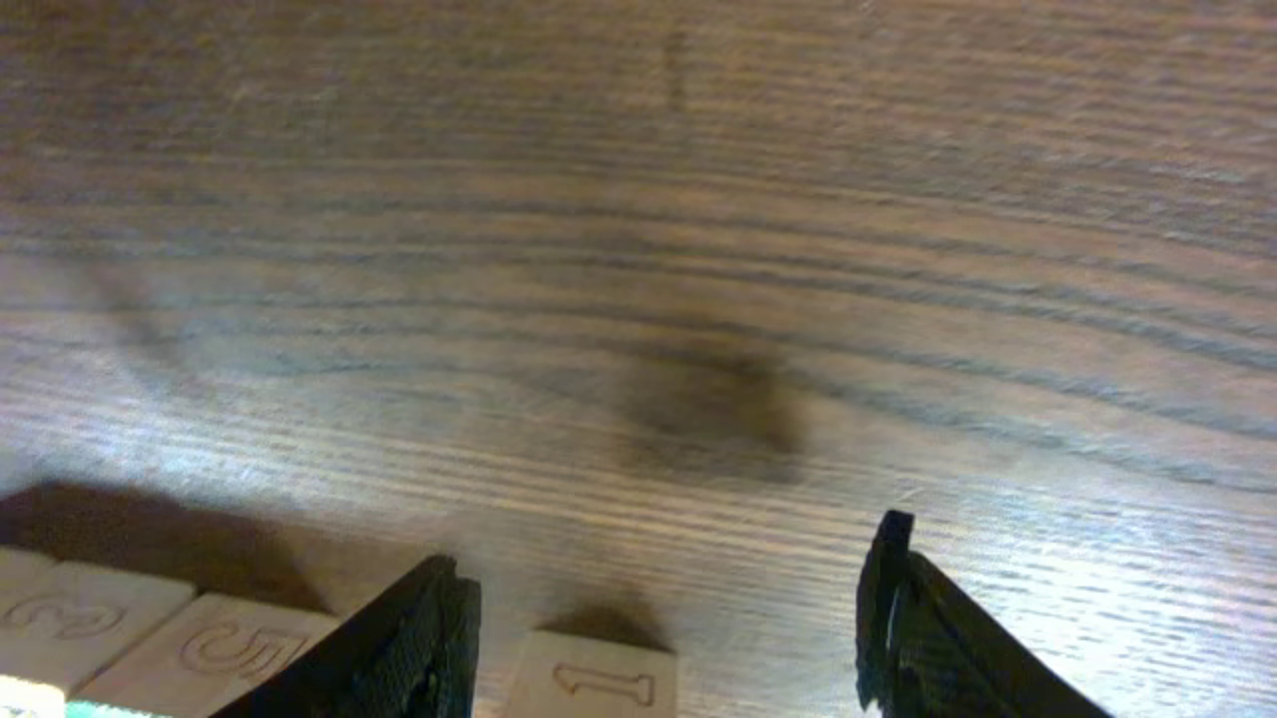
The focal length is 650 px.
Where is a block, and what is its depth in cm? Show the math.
Pixel: (587, 679)
Opposite edges: (517, 675), (675, 675)
Size in pixels = 675 - 517 = 158 px
Actual size ≈ 3.0 cm
Depth = focal length · actual size / size in pixels = 650 · 3.0 / 158 = 12.3 cm
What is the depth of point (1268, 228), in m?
0.101
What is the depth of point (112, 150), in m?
0.112
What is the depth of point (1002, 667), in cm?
6.1
